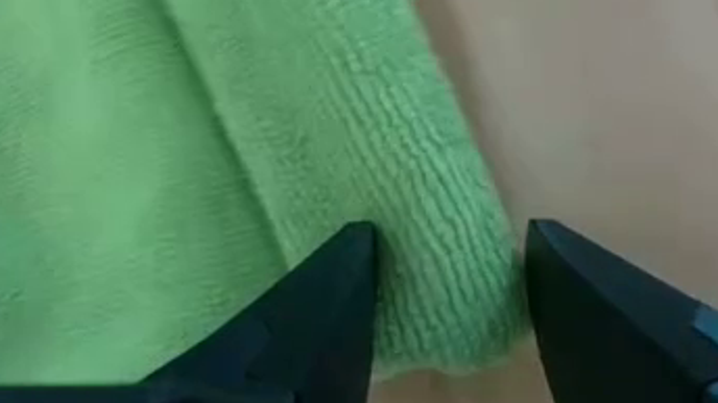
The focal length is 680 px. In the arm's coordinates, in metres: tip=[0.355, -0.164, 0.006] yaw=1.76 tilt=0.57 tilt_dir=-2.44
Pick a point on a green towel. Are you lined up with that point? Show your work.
Green towel: at (190, 105)
Spot straight below the gripper: (446, 252)
Gap right in the image ≈ -0.052 m
Gap up in the image ≈ 0.028 m
Image right, in the arm's axes = (cos(yaw), sin(yaw)) = (cos(1.76), sin(1.76)) = (-0.188, 0.982)
Image up, in the arm's axes = (-sin(yaw), cos(yaw)) = (-0.982, -0.188)
Move = gap right * image right + gap up * image up = -0.052 * (-0.188, 0.982) + 0.028 * (-0.982, -0.188) = (-0.018, -0.056) m
New position = tip + move = (0.355, -0.164) + (-0.018, -0.056) = (0.337, -0.220) m
Length of the move = sqrt((-0.018)^2 + (-0.056)^2) = 0.059 m
Lined up (within 0.02 m)? 0.059 >= 0.02, so no
